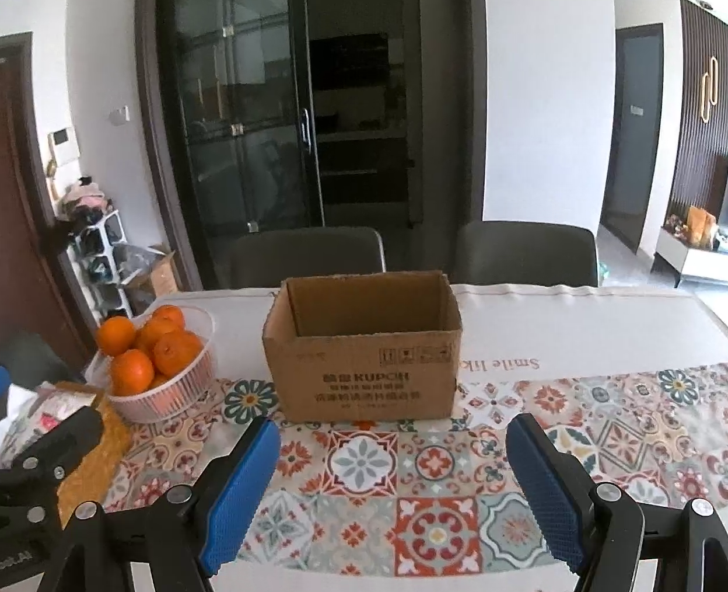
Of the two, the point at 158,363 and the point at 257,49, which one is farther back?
point at 257,49
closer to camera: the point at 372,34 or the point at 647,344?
point at 647,344
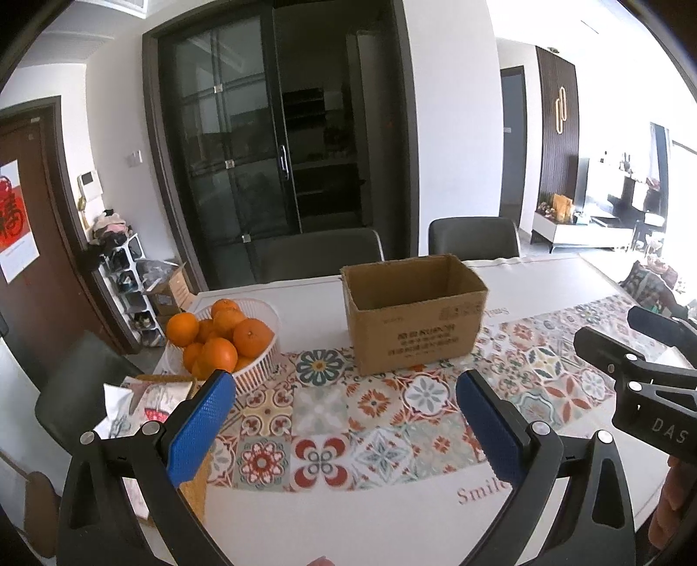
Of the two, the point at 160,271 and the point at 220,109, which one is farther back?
point at 160,271
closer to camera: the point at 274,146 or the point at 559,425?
point at 559,425
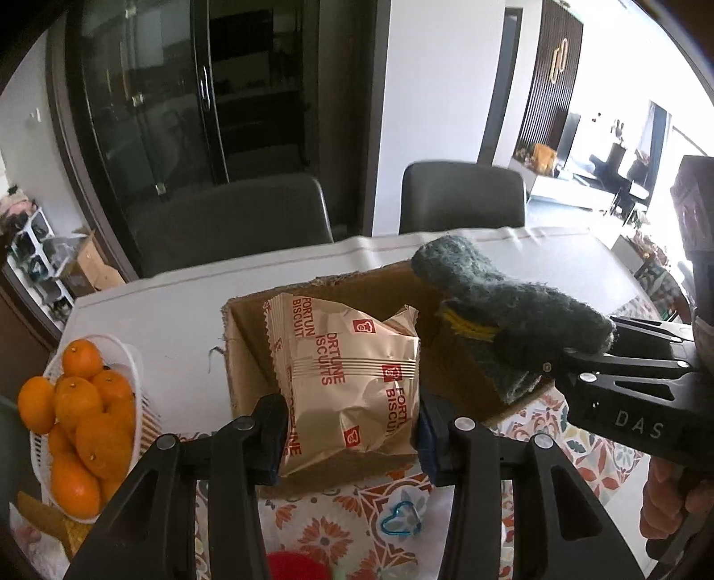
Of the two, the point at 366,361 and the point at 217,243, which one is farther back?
point at 217,243
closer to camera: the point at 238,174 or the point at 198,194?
point at 198,194
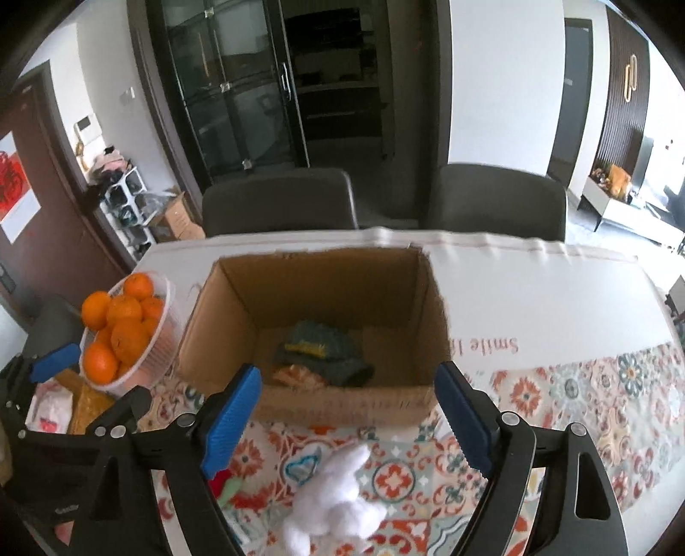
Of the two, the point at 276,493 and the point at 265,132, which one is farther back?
point at 265,132
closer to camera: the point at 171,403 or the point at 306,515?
point at 306,515
